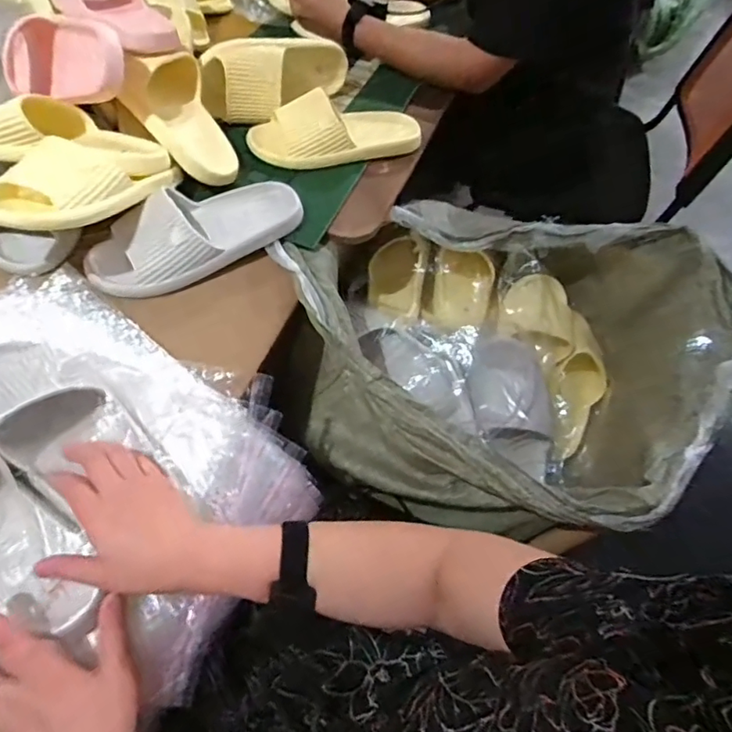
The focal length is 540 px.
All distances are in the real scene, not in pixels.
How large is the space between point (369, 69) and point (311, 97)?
0.300 metres

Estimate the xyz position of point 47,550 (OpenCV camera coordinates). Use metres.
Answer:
(-0.268, 0.156, 0.451)

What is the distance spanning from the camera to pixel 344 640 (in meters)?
0.514

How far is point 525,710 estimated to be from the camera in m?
0.269

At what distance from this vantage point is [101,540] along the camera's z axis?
1.370 feet

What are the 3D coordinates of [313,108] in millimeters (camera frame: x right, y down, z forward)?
(-75, -373, 775)

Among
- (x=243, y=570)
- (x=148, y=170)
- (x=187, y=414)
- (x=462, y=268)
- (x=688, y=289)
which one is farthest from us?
(x=462, y=268)

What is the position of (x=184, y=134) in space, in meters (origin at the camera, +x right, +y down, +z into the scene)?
(-0.243, -0.309, 0.716)

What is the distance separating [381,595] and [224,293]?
426 millimetres

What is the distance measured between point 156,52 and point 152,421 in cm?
50.2

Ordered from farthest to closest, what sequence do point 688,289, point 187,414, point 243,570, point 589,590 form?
point 688,289, point 187,414, point 243,570, point 589,590

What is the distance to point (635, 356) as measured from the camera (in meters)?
0.902

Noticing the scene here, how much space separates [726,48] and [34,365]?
1.798 metres

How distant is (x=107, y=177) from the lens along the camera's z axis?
594 mm

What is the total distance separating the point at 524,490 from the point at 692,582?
0.921ft

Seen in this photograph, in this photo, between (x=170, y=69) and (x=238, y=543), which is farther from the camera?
(x=170, y=69)

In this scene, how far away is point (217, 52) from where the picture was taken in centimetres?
77.9

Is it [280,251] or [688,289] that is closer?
[280,251]

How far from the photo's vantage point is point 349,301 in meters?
0.893

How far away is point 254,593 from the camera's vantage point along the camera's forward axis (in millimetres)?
424

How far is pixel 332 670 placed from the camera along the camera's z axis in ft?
1.585

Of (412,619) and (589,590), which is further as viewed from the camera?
(412,619)

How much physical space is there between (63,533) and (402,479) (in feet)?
1.209
